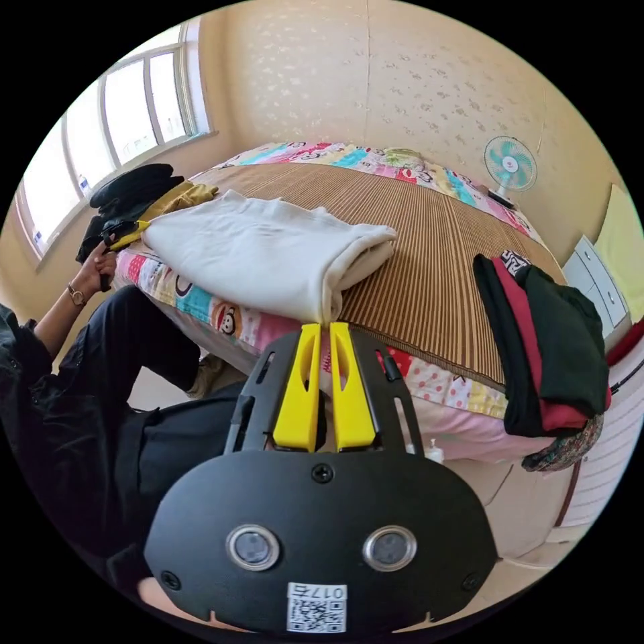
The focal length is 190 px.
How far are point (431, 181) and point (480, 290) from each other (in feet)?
3.406

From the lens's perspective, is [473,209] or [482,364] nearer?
[482,364]

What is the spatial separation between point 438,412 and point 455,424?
0.050 meters

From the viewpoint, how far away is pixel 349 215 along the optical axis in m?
0.555

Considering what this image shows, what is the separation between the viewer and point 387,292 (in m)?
0.384

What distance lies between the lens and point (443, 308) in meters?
0.366

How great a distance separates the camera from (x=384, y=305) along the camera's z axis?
0.368 metres

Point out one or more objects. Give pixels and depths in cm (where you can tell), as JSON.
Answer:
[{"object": "small fan", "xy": [509, 164]}, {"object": "window", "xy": [127, 113]}, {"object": "white long sleeve", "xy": [261, 251]}, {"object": "bed", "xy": [428, 267], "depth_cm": 43.3}]

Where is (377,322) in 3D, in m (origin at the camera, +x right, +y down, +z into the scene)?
(0.103, -0.013, 0.345)

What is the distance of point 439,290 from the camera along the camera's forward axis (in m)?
0.393

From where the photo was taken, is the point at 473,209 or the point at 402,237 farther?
the point at 473,209

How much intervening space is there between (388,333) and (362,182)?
84.3cm

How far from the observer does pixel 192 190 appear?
2.124 feet

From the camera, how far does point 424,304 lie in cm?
37.1

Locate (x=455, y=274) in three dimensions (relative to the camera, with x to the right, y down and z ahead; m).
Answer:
(0.363, -0.151, 0.428)

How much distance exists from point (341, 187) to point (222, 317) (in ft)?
2.497

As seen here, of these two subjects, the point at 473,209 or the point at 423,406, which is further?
the point at 473,209

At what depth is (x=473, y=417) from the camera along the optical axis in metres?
0.257
